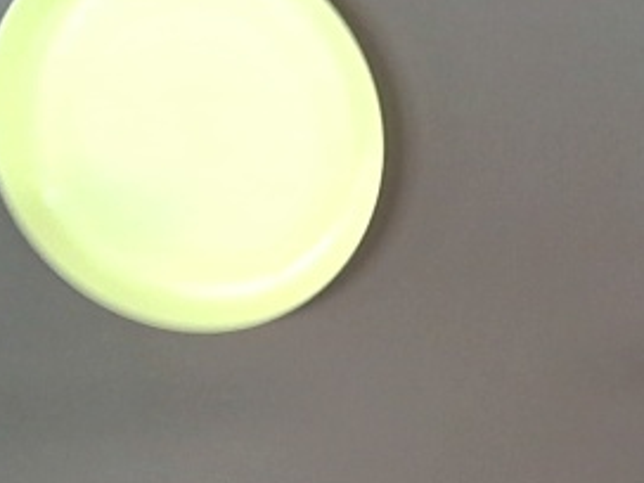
Point (524, 121) — depth?
The camera is 43.5 cm from point (524, 121).
Distance of point (389, 467) from camera < 110 cm?
Yes
Point (209, 268) is how far from the camera?
About 47.7 cm.
29 cm — is point (346, 368) closer than that to the camera?
No
From the camera, how far is point (545, 256)?
It's about 45.0 cm away.
